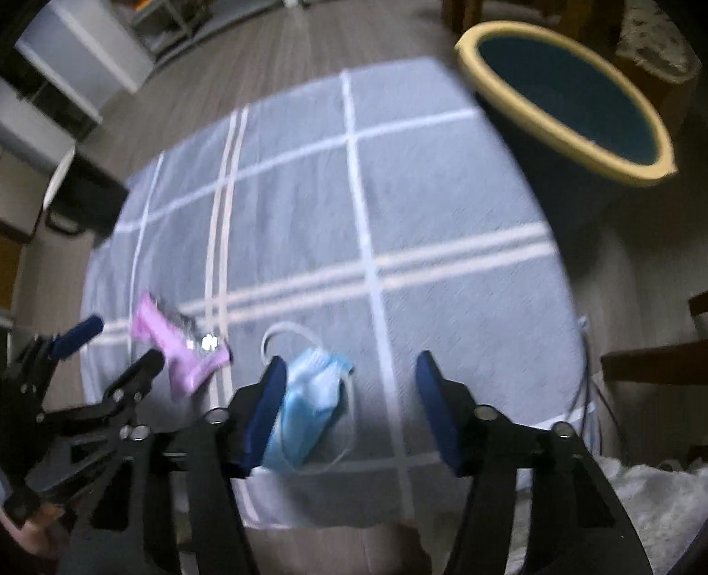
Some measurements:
the spot at column 427, row 226 depth value = 18.0 centimetres.
measured distance the spot at column 231, row 347 to the spot at column 382, row 416 = 11.8 centimetres.
proximity winner the spot at column 510, row 204 vs the spot at column 380, row 465 = The spot at column 380, row 465.
dist the spot at column 400, row 211 to the spot at column 380, row 465 = 16.6 centimetres.
depth to the spot at column 382, row 416 = 15.5 centimetres.
